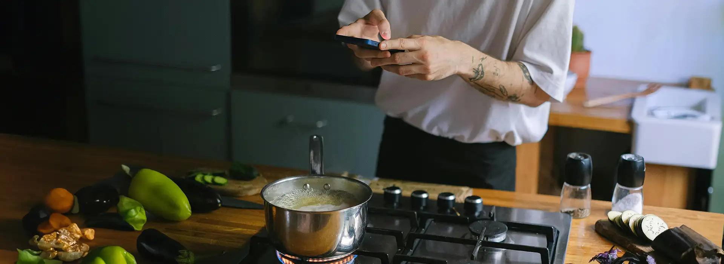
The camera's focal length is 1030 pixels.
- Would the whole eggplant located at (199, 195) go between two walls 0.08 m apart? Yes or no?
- Yes.
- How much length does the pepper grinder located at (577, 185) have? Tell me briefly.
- Somewhere around 0.14 m.
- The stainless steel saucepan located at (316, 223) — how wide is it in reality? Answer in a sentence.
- My estimate is 0.19 m.
